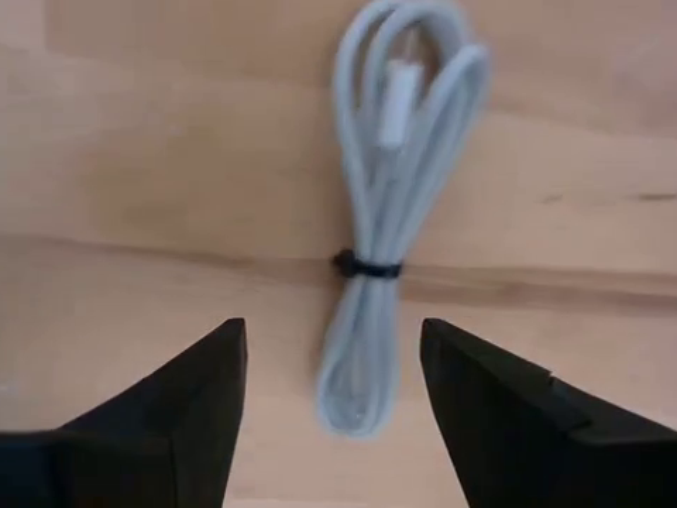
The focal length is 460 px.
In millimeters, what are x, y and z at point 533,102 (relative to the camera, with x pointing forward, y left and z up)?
(133, -54, 42)

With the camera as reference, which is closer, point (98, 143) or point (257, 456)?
point (98, 143)

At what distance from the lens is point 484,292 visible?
152 mm

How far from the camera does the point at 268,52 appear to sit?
11.7 centimetres

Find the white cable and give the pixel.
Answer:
(392, 212)

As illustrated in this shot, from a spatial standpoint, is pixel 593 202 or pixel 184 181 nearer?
pixel 184 181

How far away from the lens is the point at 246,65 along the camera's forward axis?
0.12m

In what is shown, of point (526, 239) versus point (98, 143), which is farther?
point (526, 239)

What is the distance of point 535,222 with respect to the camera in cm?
14.6

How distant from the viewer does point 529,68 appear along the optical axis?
0.13 m

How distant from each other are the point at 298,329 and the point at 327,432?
4.4 centimetres

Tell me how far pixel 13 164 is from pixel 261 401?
0.339 feet

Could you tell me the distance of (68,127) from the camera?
11.4 centimetres

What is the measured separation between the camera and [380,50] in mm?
119

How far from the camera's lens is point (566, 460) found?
0.06m

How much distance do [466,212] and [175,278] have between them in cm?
8.9

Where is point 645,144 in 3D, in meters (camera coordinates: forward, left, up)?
(0.143, -0.090, 0.032)
